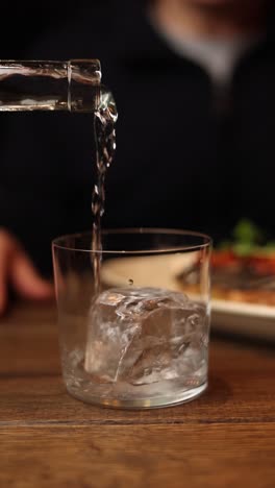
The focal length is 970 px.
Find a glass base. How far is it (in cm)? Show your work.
Location: (139, 397)
Endpoints: (69, 393), (205, 389)
Apparent span = sqrt((205 - 69)^2 + (393 - 389)^2) = 136 px
True span ≈ 7.1 cm
Depth = focal length * true span / apparent span = 970 * 7.1 / 136 = 50.6 cm
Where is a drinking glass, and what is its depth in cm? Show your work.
Location: (133, 316)
Endpoints: (129, 228), (138, 408)
Apparent span = sqrt((138 - 129)^2 + (408 - 228)^2) = 180 px
True span ≈ 9.6 cm
Depth = focal length * true span / apparent span = 970 * 9.6 / 180 = 51.7 cm
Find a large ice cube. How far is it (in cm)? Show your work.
Location: (144, 336)
Endpoints: (86, 342), (206, 326)
Apparent span = sqrt((206 - 86)^2 + (342 - 326)^2) = 121 px
True span ≈ 6.3 cm
Depth = focal length * true span / apparent span = 970 * 6.3 / 121 = 50.5 cm
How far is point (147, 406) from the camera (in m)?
0.50
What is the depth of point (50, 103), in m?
0.52
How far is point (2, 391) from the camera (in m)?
0.54
